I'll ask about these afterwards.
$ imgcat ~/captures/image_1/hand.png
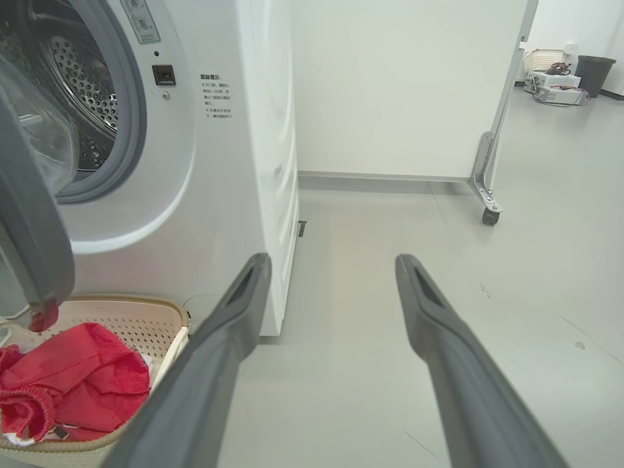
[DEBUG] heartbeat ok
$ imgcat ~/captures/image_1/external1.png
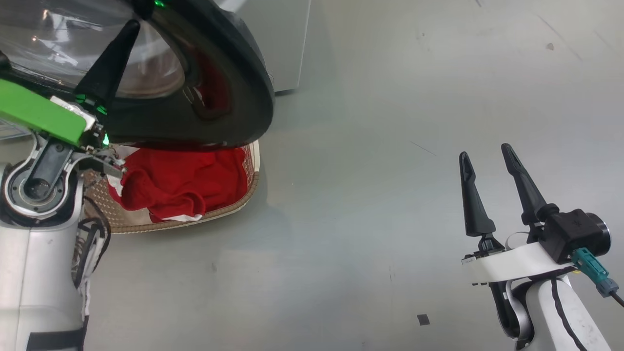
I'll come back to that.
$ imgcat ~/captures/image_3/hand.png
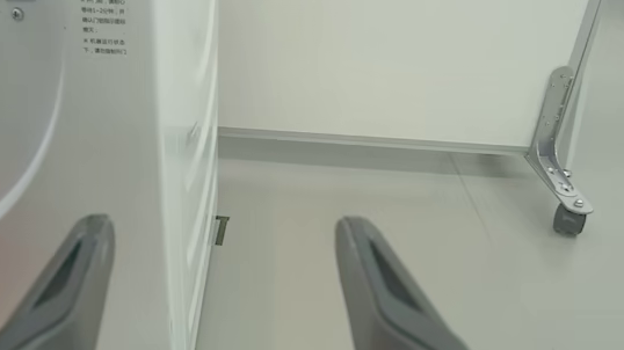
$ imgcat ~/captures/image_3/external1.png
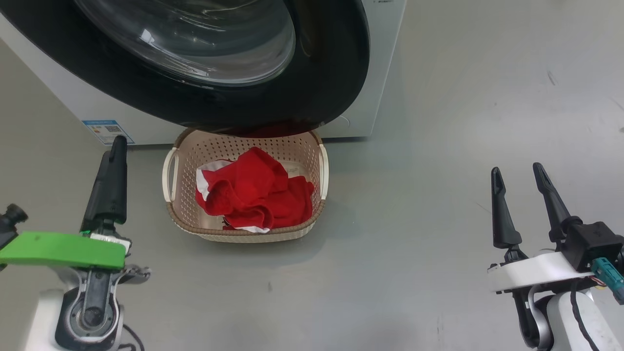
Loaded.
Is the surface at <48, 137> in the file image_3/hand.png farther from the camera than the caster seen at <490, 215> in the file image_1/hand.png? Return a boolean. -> False
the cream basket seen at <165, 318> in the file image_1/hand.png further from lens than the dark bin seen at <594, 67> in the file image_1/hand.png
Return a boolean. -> False
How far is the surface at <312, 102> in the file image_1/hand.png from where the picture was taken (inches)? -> Approximately 33.9 inches.
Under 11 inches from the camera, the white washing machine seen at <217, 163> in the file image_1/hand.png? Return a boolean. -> False
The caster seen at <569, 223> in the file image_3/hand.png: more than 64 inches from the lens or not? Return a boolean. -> False
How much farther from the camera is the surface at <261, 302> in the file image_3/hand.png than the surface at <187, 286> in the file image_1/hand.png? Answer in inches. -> 9.7 inches.
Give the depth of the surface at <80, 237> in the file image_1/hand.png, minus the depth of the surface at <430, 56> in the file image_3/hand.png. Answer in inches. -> -19.4 inches.
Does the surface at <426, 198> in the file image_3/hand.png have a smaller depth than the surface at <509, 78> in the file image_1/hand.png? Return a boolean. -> False
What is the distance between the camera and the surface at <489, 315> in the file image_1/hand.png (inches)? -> Approximately 24.0 inches.
